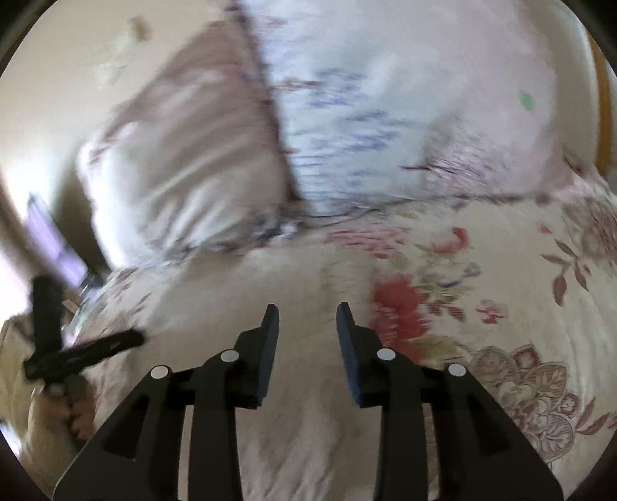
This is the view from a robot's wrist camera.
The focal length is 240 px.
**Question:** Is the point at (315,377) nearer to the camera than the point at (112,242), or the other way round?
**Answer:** the point at (315,377)

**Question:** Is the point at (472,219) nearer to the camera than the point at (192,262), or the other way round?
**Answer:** the point at (472,219)

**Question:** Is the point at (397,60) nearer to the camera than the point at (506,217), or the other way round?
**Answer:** the point at (397,60)

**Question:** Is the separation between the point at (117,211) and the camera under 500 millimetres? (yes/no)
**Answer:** yes

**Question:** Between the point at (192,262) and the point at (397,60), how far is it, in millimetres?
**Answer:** ~390 millimetres

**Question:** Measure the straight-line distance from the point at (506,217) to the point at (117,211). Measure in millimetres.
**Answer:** ~578 millimetres

